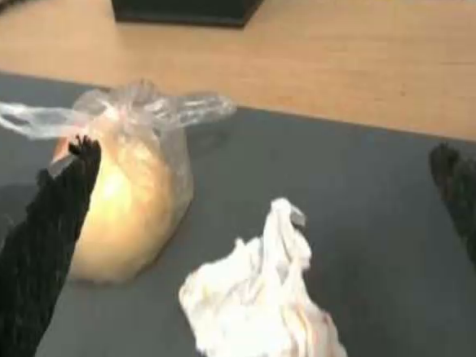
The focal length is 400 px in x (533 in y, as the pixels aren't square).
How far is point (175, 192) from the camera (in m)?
0.267
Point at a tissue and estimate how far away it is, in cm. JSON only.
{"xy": [266, 305], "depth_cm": 19.8}
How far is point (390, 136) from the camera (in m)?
0.314
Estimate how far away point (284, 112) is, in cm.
35.3
